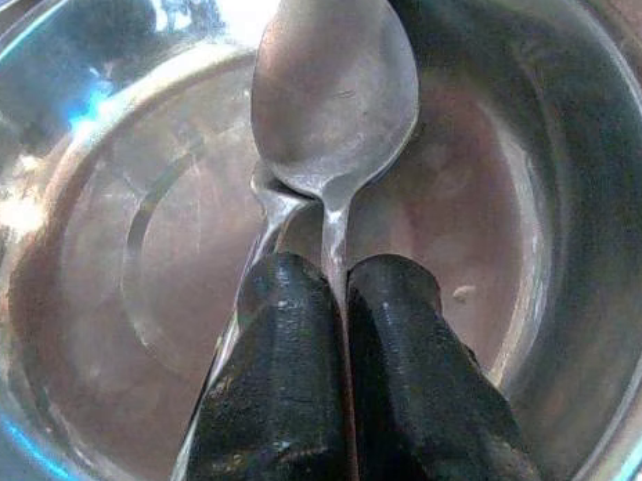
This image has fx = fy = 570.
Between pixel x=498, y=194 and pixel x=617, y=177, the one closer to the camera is pixel x=617, y=177.
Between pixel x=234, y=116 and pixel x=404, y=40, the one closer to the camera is pixel x=404, y=40.
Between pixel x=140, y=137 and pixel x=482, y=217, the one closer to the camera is pixel x=482, y=217.
